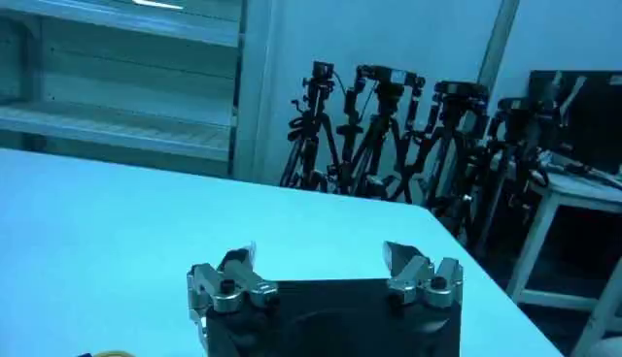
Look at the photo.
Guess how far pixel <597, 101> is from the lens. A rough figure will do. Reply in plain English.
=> Pixel <597, 101> sits about 41 inches away.
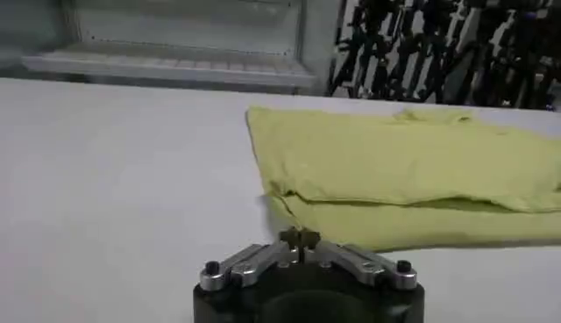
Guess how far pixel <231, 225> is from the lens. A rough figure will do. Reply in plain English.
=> Pixel <231, 225> sits about 10 inches away.
